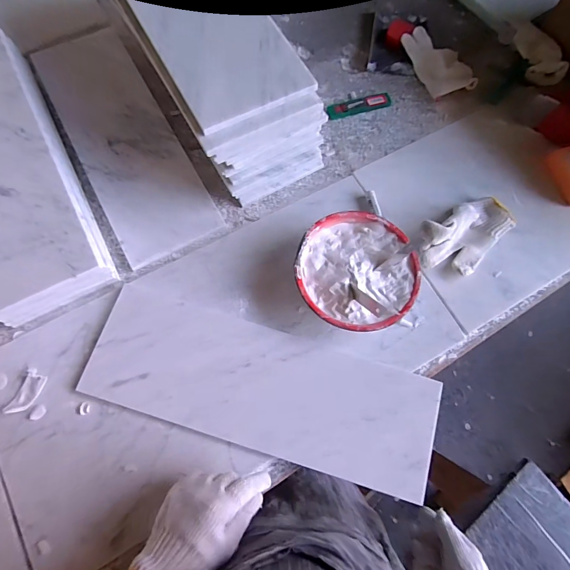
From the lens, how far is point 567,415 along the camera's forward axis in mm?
1185

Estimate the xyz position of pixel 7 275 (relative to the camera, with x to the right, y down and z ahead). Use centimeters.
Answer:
(-33.8, -1.2, 44.2)

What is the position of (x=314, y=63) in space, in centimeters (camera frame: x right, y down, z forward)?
(5.6, -41.5, 67.9)

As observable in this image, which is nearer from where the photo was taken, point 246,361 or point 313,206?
point 246,361

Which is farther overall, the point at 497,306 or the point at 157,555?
the point at 497,306

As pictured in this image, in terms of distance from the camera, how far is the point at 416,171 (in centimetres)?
60.8

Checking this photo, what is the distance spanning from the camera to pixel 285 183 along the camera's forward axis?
583 millimetres

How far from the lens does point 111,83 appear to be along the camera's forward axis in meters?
0.62

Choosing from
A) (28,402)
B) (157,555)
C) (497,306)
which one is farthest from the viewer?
(497,306)

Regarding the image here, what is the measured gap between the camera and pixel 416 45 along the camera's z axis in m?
0.68

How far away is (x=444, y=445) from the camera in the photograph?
1.18 metres

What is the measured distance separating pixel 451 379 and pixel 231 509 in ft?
3.53

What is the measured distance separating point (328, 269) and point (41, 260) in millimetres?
368

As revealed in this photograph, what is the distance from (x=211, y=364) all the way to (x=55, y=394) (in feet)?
0.67

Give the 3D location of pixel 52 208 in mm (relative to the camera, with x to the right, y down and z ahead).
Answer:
(-309, -102, 480)

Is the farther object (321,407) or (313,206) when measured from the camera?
(313,206)

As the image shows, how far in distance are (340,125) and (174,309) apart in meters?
0.42

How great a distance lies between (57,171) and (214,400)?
0.38 metres

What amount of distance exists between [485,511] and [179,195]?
0.71 metres

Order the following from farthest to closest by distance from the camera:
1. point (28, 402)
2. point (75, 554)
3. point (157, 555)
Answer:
point (28, 402), point (75, 554), point (157, 555)

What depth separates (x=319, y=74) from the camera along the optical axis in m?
0.67

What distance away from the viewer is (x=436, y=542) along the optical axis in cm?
49.3

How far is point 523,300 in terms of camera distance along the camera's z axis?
54.3 centimetres
